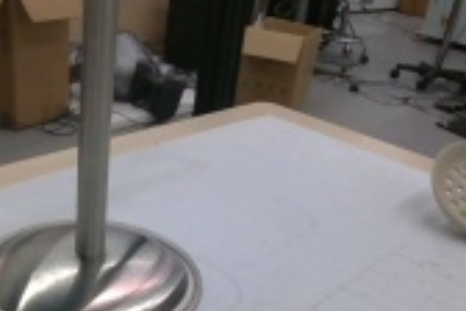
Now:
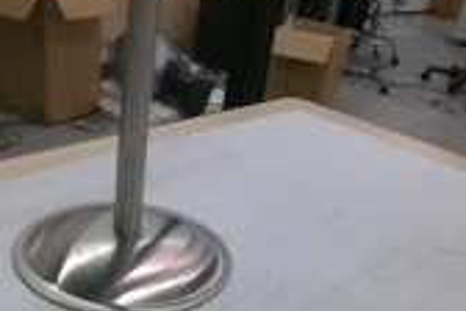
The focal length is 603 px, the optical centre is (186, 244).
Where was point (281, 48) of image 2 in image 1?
[251, 48]
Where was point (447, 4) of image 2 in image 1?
[414, 1]
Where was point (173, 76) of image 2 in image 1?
[143, 77]
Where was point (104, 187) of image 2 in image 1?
[66, 204]
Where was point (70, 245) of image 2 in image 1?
[31, 271]
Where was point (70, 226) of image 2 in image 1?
[31, 248]
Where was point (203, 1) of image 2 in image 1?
[173, 1]
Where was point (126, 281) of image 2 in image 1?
[90, 309]
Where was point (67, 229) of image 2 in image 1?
[28, 252]
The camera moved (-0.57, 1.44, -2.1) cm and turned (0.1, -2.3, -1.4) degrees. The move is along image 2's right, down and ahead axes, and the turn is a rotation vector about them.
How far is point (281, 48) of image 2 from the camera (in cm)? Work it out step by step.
Same point in image 1: (251, 48)
Lens distortion: small
With the camera's turn undone = (251, 48) rotated by (-0.1, 2.3, 1.4) degrees = (280, 50)
Disparity in y = 50 - 48 = 2 px, too small to triangulate
Depth by eye ≈ 268.8 cm
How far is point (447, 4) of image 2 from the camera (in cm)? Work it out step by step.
Same point in image 1: (414, 1)
Lens distortion: small
With the camera's turn undone = (414, 1) rotated by (-0.1, 2.3, 1.4) degrees = (448, 4)
Disparity in x = 448 - 447 = 1 px, too small to triangulate
Depth by eye ≈ 460.0 cm
